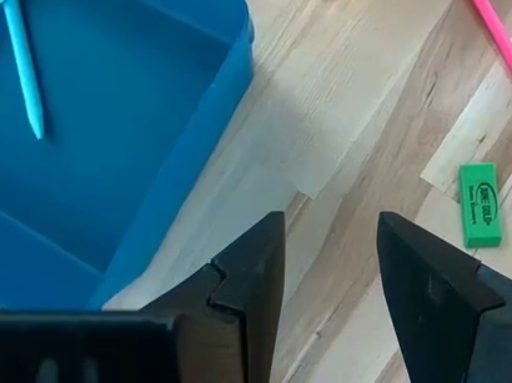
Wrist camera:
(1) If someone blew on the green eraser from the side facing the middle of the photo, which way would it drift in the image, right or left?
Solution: Right
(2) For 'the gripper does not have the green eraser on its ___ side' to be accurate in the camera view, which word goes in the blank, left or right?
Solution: Left
